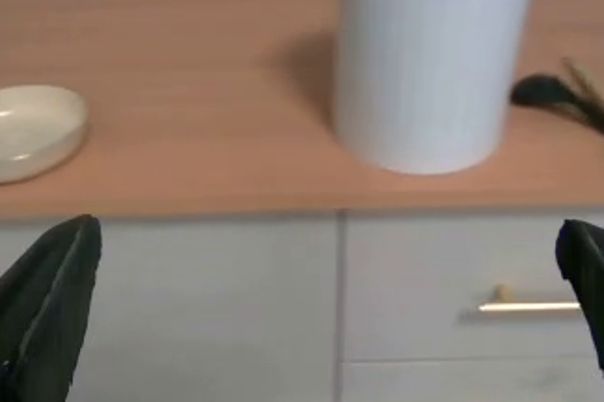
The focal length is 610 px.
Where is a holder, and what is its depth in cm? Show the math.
Pixel: (433, 38)
Endpoints: (337, 40), (518, 47)
Size in pixels = √((518 − 337)² + (47 − 40)²) = 181 px
Actual size ≈ 13.5 cm
Distance from the camera = focal length × actual size ÷ size in pixels = 610 × 13.5 ÷ 181 = 45.5 cm
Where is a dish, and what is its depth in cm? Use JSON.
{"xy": [8, 129], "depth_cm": 57.3}
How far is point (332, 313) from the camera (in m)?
0.60
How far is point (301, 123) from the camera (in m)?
0.56
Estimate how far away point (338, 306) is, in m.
0.59
